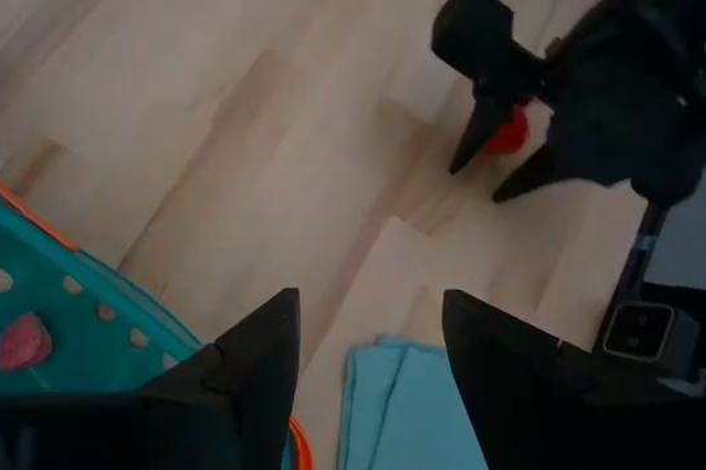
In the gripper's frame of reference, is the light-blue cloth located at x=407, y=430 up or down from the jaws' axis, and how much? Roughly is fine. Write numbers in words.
one hundred sixty-two millimetres down
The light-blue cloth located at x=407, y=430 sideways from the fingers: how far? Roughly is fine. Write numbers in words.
thirty-nine millimetres to the right
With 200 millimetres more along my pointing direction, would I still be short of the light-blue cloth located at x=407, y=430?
no
